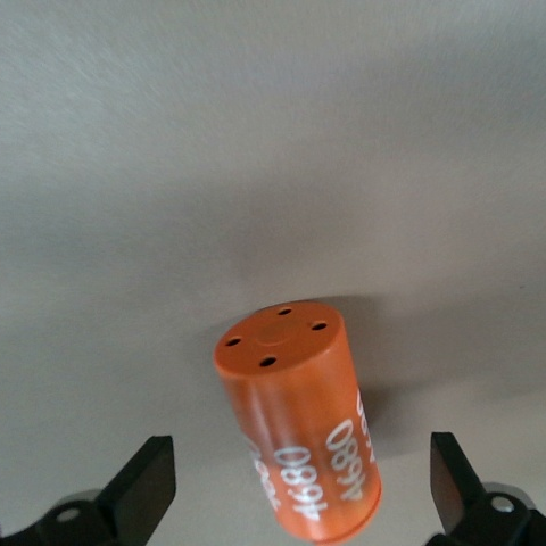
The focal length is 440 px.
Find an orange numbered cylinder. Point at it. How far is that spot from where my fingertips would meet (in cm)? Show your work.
Where the fingertips would meet: at (304, 444), depth ≈ 16.4 cm
Orange numbered cylinder: at (284, 364), depth ≈ 13.3 cm
Ahead = object depth - fingertip depth = 13.3 - 16.4 = -3.1 cm
Right of the fingertips ≈ -0.4 cm
Down from the fingertips ≈ -3.6 cm
Straight-line distance = √(ahead² + right² + down²) = √((-3.1)² + (-0.4)² + (-3.6)²) = 4.8 cm
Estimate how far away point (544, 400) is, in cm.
18.6
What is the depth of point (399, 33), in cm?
13.0
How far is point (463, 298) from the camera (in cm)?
16.6
